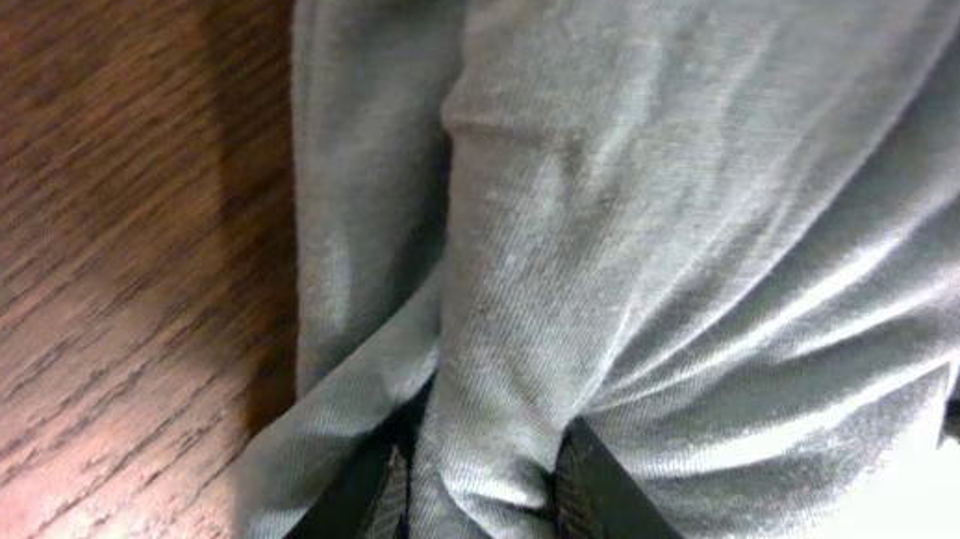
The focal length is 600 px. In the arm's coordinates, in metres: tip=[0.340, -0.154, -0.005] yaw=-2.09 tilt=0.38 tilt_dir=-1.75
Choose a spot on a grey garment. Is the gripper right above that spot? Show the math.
Grey garment: at (745, 215)
Spot straight below the gripper: (479, 449)
Error right in the image: about 0.043 m
Error up in the image: about 0.035 m
Image right, in the arm's axes = (cos(yaw), sin(yaw)) = (cos(-2.09), sin(-2.09)) = (-0.496, -0.868)
Image up, in the arm's axes = (-sin(yaw), cos(yaw)) = (0.868, -0.496)
Move = error right * image right + error up * image up = 0.043 * (-0.496, -0.868) + 0.035 * (0.868, -0.496) = (0.009, -0.055) m
New position = tip + move = (0.340, -0.154) + (0.009, -0.055) = (0.349, -0.209) m
Distance to move = sqrt(0.009^2 + (-0.055)^2) = 0.056 m
Lined up (within 0.02 m)? 0.056 >= 0.02, so no
